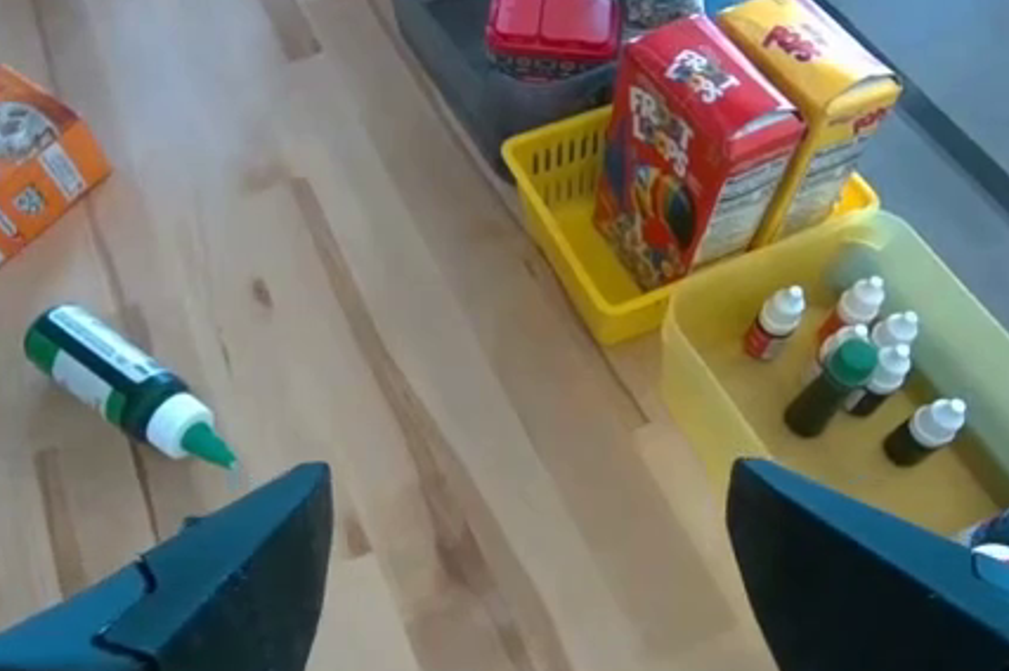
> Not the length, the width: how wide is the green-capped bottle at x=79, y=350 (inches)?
Just about 1.3 inches.
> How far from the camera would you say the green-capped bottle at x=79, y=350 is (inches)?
Approximately 13.8 inches.
